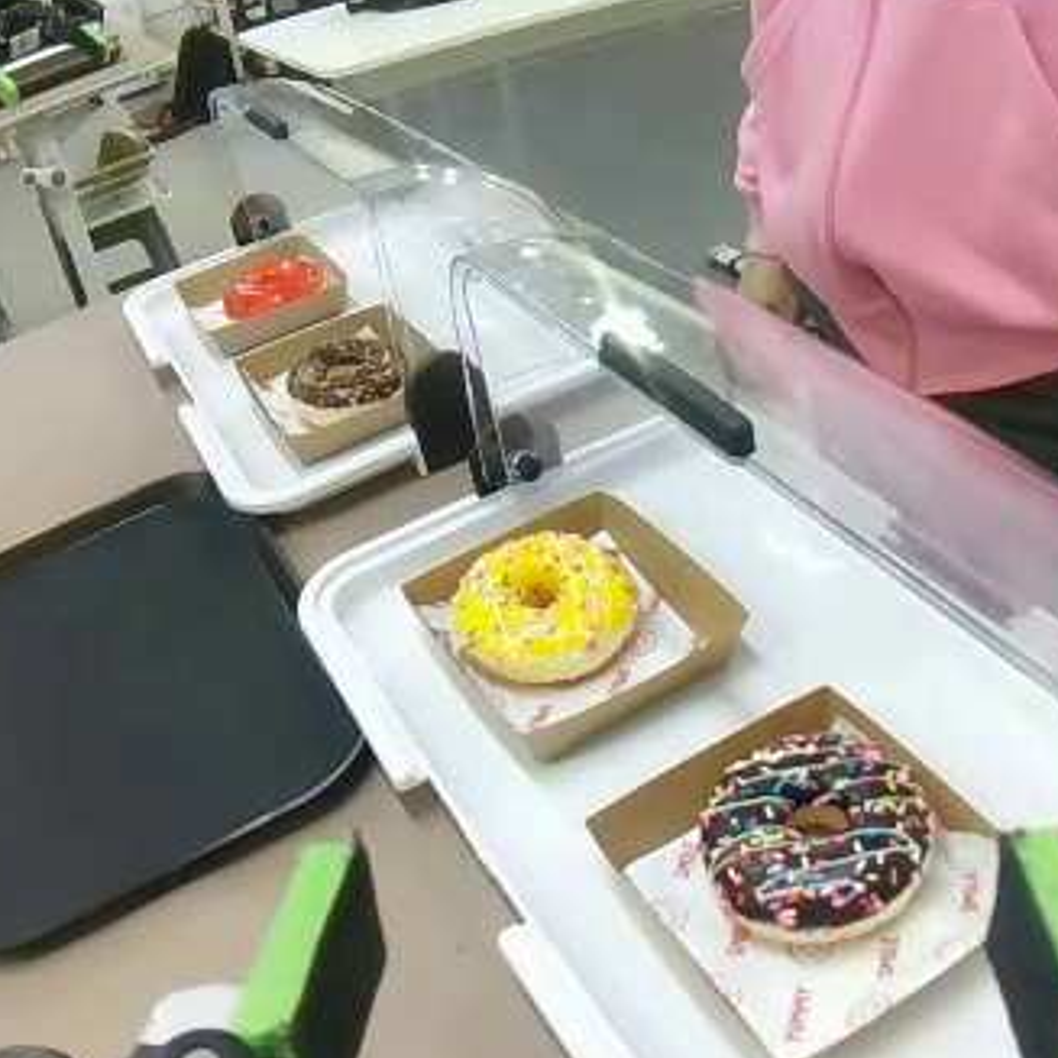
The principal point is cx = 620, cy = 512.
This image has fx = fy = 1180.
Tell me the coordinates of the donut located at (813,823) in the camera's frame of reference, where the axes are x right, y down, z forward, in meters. [0.076, 0.122, 0.447]
